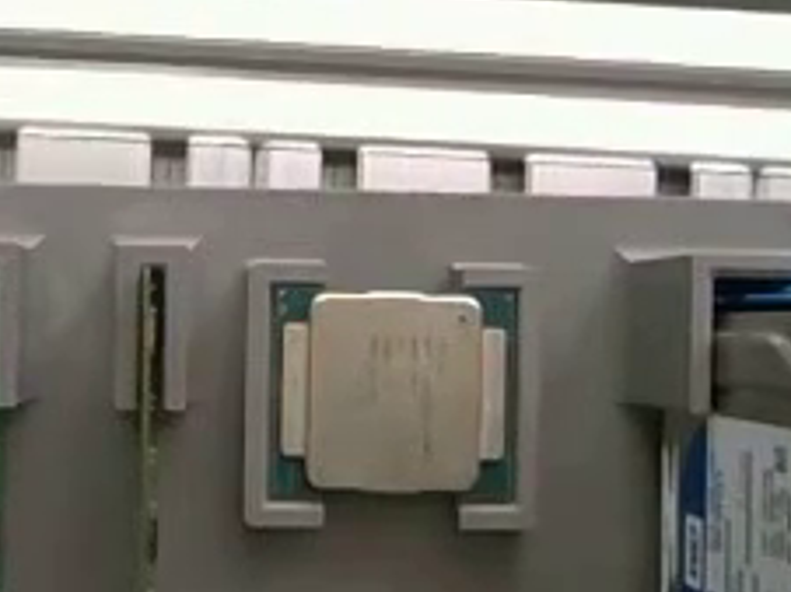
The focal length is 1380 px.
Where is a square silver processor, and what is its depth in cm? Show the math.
Pixel: (397, 359)
Edge pixels: (395, 292), (395, 492)
Span in pixels = 492 − 292 = 200 px
Real span ≈ 4.4 cm
Distance from the camera = focal length × real span ÷ span in pixels = 1380 × 4.4 ÷ 200 = 30.4 cm
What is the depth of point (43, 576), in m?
0.31
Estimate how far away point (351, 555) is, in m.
0.31
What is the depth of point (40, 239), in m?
0.32
